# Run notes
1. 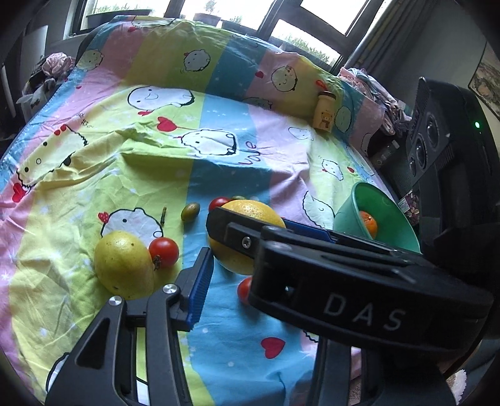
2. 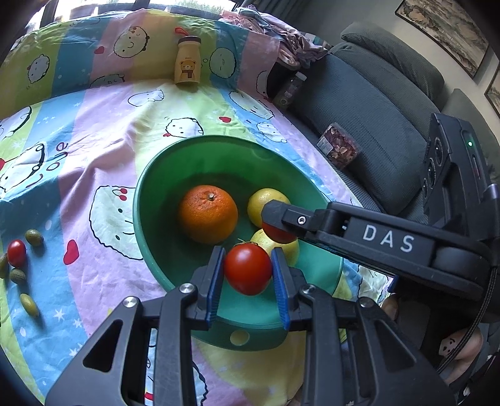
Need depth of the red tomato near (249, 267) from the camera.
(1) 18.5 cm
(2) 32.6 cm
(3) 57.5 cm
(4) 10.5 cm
4

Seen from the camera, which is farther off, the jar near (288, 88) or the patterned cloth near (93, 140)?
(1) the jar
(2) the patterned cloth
1

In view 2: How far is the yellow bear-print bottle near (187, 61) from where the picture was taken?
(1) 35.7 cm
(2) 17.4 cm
1

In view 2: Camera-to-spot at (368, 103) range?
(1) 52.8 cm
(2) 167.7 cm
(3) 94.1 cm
1

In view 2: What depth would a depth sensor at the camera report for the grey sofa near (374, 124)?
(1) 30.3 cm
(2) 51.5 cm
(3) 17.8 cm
2

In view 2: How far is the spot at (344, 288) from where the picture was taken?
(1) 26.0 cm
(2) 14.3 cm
1

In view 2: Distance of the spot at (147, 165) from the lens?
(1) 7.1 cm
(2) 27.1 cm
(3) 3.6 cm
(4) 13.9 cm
4

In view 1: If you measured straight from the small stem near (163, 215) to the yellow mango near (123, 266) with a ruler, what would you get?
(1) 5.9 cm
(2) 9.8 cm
2

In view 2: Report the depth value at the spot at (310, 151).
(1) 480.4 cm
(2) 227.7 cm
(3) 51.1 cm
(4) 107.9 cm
3

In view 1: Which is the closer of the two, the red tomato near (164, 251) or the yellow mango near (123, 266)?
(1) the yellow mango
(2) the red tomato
1

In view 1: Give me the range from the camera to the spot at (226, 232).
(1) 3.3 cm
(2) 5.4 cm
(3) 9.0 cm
3

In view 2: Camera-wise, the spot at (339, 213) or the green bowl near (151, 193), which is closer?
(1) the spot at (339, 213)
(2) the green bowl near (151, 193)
1

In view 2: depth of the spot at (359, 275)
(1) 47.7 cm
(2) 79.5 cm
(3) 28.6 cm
3

